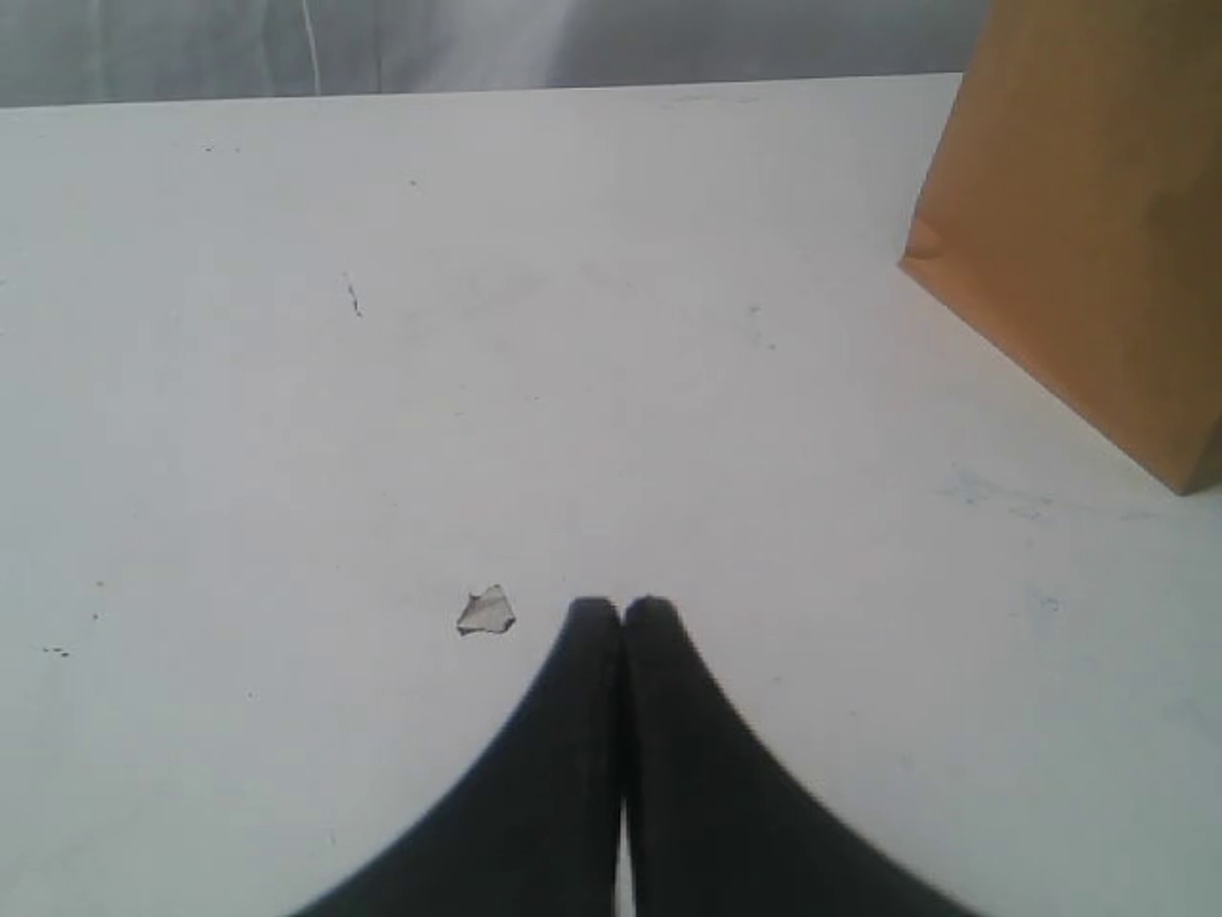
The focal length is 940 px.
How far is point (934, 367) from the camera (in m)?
0.52
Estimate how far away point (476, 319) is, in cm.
50.2
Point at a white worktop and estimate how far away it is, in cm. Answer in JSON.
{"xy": [384, 383], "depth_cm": 45.2}
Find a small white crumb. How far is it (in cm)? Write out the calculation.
Pixel: (487, 612)
Endpoints: (461, 611), (513, 608)
Apparent size = √((513 - 461)² + (611 - 608)²) = 52 px
Real size ≈ 1.9 cm
Depth = focal length × real size / apparent size = 940 × 1.9 / 52 = 34.3 cm
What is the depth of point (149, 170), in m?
0.58
